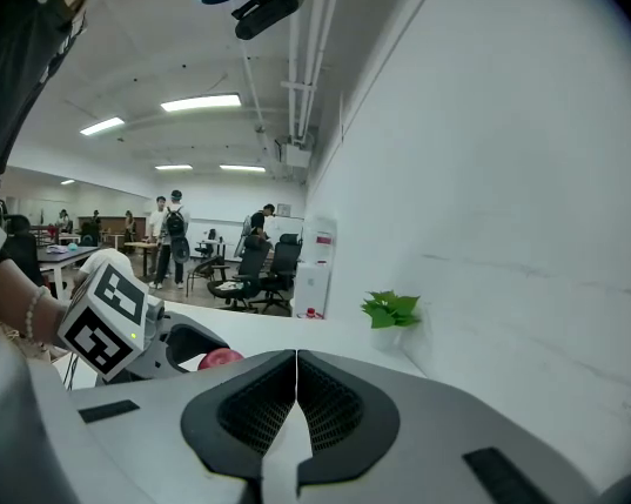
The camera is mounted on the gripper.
[INFO] the apple near column 221, row 357 depth (from camera): 0.19 m
[INFO] more remote of the surface at column 429, row 227 and the surface at column 216, row 208: the surface at column 216, row 208
[INFO] the surface at column 370, row 142 depth (from camera): 0.99 m
[INFO] proximity winner the surface at column 347, row 141 vs the surface at column 188, row 161: the surface at column 347, row 141
